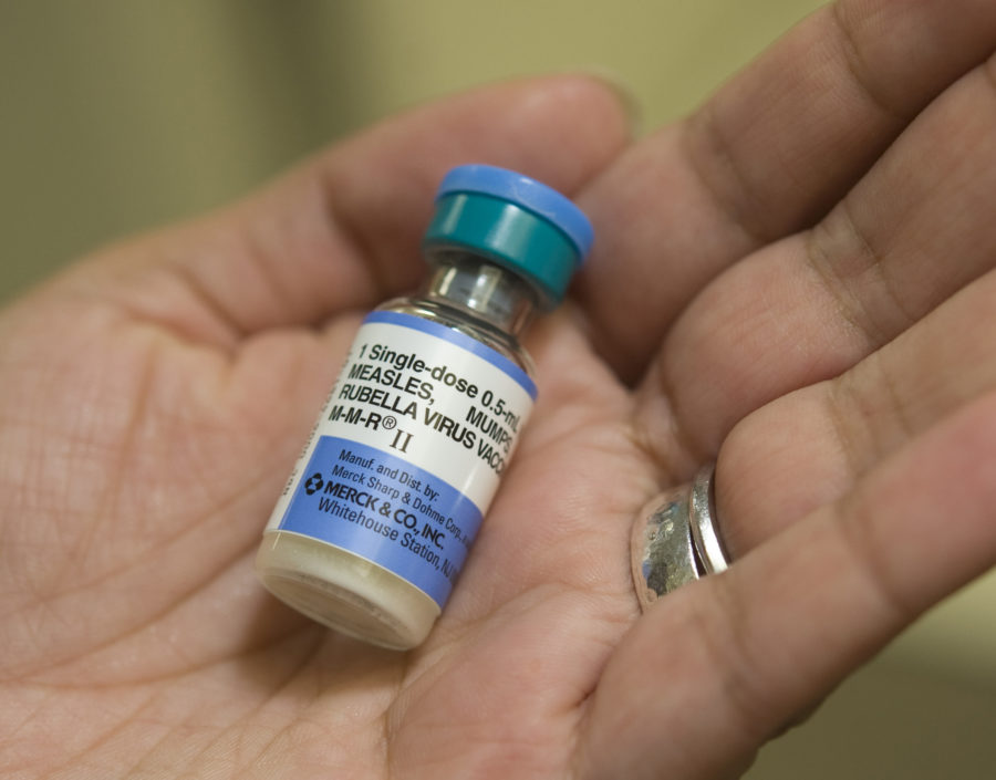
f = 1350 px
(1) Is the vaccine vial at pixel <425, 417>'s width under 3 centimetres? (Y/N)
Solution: Y
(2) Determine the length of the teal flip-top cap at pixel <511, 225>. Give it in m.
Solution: 0.014 metres
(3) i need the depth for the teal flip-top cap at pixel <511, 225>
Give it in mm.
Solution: 116 millimetres
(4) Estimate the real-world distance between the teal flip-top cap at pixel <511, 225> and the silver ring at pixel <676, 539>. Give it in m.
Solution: 0.031 metres
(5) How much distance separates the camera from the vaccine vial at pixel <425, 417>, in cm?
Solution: 10.9 centimetres
